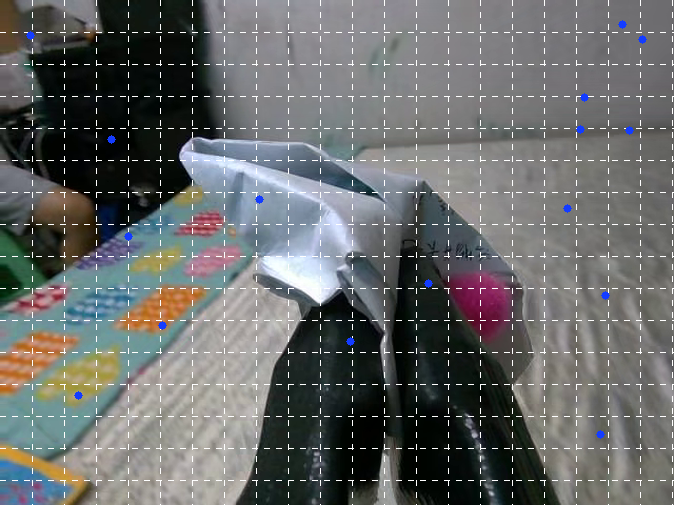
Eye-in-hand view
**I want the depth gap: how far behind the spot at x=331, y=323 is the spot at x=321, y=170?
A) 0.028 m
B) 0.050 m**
A

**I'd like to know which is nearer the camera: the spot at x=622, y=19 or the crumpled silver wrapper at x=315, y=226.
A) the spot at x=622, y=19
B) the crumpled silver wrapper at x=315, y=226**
B

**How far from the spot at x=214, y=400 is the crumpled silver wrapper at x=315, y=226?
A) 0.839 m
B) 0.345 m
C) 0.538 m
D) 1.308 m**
C

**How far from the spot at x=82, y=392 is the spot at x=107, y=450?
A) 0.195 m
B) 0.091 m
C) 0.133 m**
C

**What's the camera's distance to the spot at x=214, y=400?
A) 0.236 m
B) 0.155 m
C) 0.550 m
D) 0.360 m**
C

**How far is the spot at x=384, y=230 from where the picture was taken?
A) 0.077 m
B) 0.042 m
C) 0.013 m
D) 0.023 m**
A

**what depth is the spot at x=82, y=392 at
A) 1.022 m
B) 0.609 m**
B

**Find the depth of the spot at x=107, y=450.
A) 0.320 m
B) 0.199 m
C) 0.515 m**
C

